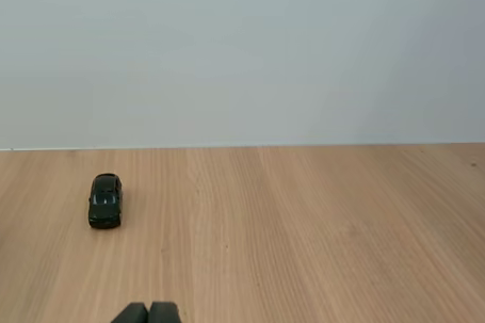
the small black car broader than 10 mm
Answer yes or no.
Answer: yes
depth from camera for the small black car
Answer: 375 mm
